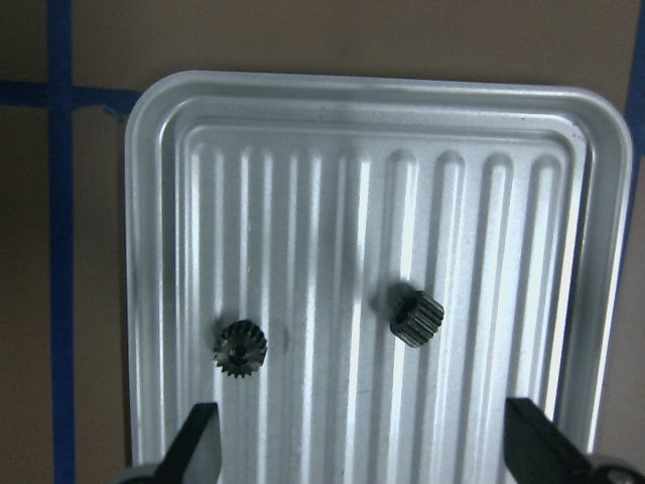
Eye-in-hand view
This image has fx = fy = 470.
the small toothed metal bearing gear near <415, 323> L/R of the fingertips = Right.
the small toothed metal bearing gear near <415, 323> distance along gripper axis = 3.2 cm.
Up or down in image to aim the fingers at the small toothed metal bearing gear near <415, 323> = Up.
